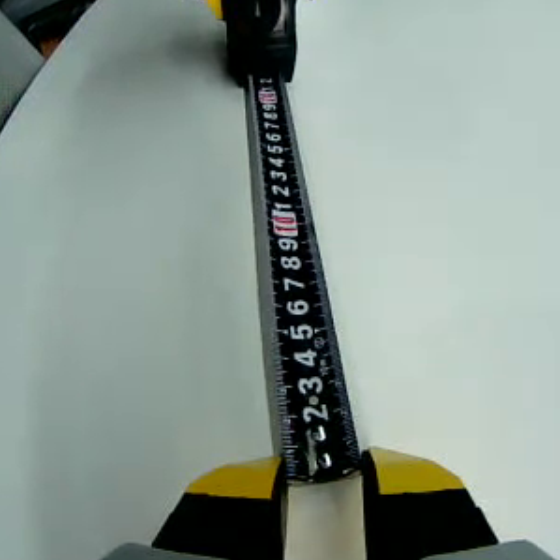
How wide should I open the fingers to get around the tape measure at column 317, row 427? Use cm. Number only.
2.4
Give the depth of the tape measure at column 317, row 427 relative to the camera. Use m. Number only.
0.115
